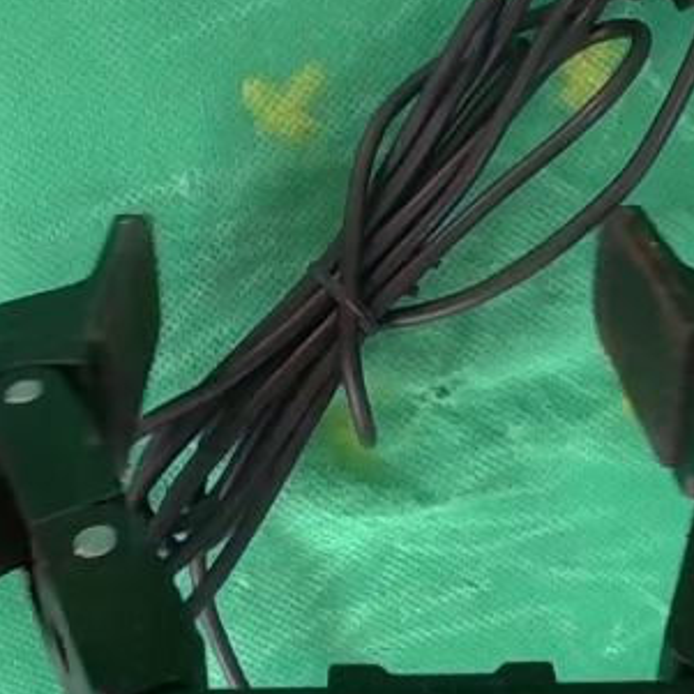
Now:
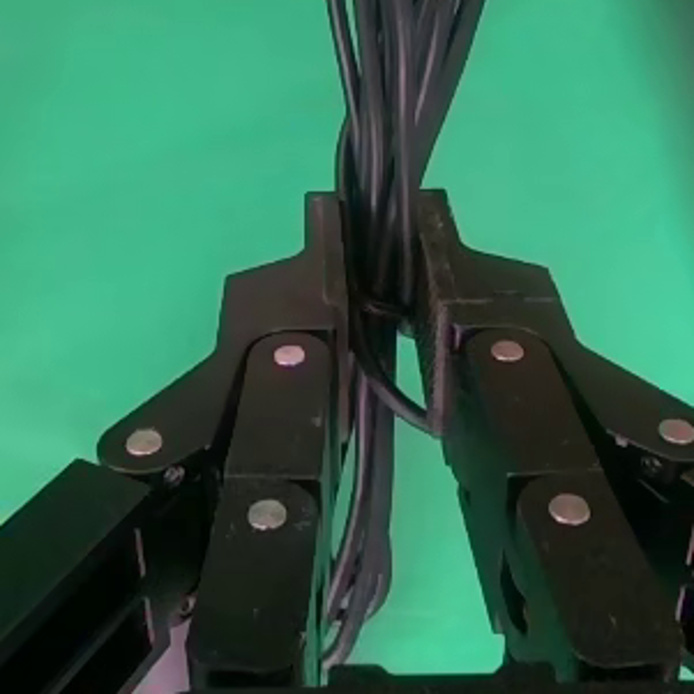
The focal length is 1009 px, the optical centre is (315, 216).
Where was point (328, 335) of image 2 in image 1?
on the gripper
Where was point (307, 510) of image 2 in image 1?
on the gripper
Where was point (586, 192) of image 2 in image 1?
out of view
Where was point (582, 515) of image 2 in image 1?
on the gripper
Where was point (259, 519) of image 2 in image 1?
on the gripper
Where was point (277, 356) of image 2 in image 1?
on the gripper
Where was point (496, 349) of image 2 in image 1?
on the gripper
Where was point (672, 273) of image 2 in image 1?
out of view
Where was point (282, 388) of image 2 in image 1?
on the gripper
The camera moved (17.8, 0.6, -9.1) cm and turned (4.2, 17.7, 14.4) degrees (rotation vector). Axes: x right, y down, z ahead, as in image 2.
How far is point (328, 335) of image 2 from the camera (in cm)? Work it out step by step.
In image 1: it moves with the camera, so can't triangulate
Depth ≈ 11.8 cm
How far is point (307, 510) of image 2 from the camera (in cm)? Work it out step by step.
In image 1: it moves with the camera, so can't triangulate
Depth ≈ 8.9 cm
